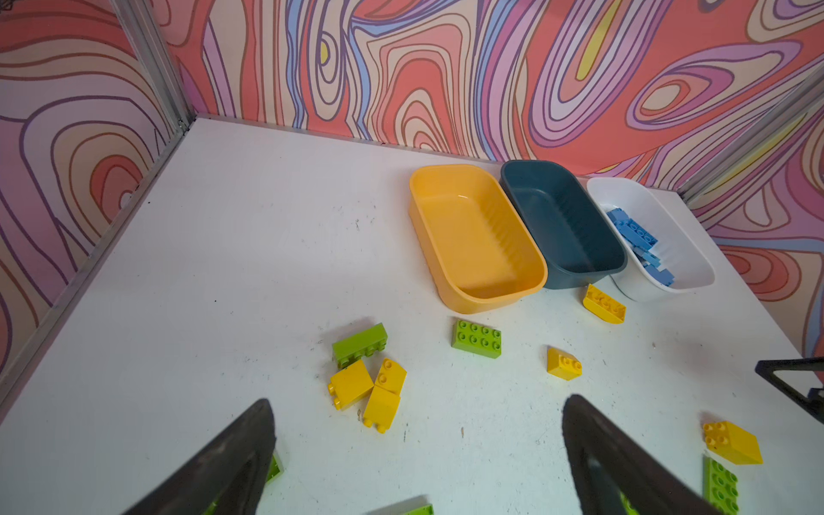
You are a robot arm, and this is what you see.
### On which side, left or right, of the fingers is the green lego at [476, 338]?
right

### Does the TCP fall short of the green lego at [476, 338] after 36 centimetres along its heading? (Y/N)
N.

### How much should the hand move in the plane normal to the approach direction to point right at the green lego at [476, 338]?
Right 8.6 centimetres; down 17.9 centimetres.

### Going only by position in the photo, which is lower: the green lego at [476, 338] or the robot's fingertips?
The robot's fingertips.

